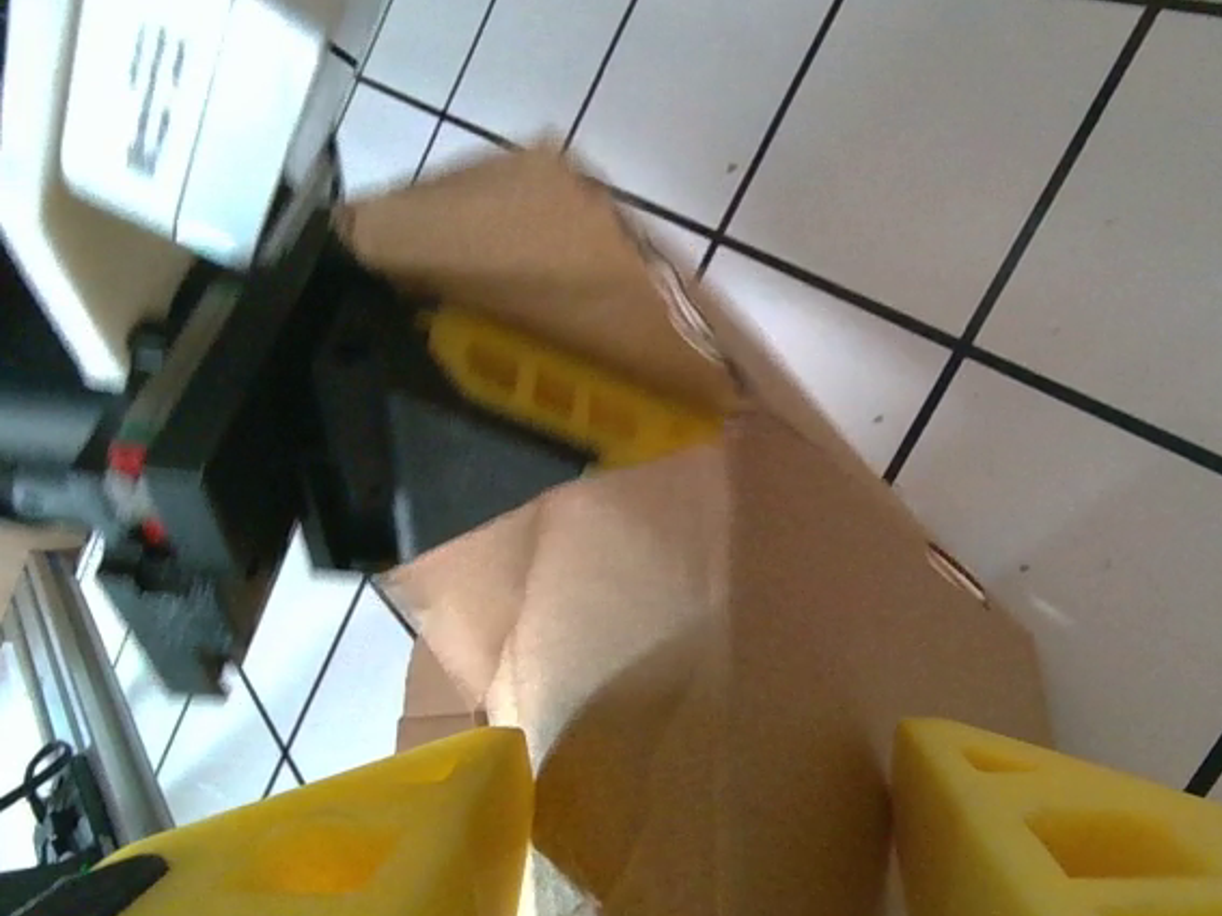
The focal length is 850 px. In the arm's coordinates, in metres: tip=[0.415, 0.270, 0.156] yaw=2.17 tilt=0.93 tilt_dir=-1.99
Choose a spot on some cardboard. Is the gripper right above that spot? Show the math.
Cardboard: pixel (705, 628)
Going straight down, the gripper lands at: (707, 767)
Error right in the picture ≈ 0.006 m
Error up in the picture ≈ 0.014 m
Picture right, in the arm's axes = (cos(yaw), sin(yaw)) = (cos(2.17), sin(2.17)) = (-0.564, 0.826)
Picture up, in the arm's axes = (-sin(yaw), cos(yaw)) = (-0.826, -0.564)
Move = error right × picture right + error up × picture up = 0.006 × (-0.564, 0.826) + 0.014 × (-0.826, -0.564) = (-0.015, -0.003) m
Goal = tip + move = (0.415, 0.270) + (-0.015, -0.003) = (0.400, 0.267) m
Distance to move = √((-0.015)² + (-0.003)²) = 0.015 m
Lined up (within 0.02 m)? 0.015 < 0.02, so yes
